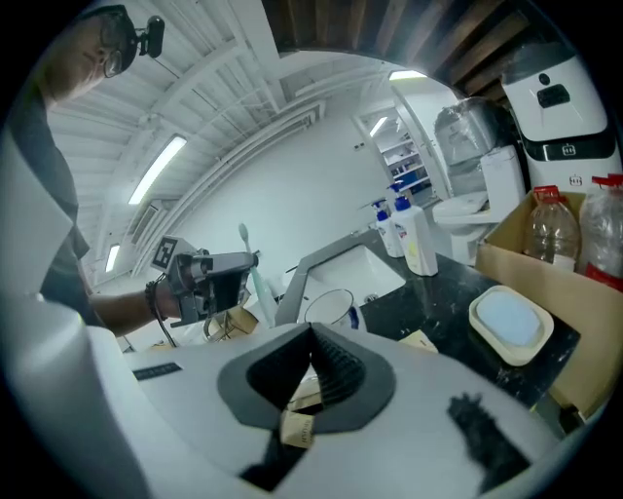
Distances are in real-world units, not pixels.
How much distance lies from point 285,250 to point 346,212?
1237 millimetres

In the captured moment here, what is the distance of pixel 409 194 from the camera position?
379.8 cm

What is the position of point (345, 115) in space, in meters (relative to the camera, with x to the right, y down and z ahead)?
(0.571, -2.349, 2.040)

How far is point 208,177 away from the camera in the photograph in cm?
201.1

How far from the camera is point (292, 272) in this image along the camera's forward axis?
2441 mm

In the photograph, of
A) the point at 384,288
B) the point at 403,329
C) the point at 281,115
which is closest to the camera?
the point at 403,329

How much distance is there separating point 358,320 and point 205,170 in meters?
3.222

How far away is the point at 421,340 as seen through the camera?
0.500 feet

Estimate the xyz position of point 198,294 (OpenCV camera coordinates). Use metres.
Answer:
(-0.187, 0.076, 0.198)

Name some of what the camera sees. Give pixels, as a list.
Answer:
- tan carton (298,428)

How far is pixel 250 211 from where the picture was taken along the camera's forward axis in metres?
2.438

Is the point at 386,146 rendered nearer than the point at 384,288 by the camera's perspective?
No

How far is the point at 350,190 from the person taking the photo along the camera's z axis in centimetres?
232.0

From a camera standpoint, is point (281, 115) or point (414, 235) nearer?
point (414, 235)

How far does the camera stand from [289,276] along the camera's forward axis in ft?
7.791

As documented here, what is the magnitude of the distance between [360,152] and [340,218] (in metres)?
1.217

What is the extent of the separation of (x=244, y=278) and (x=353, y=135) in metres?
2.867

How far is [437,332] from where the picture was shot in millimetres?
153
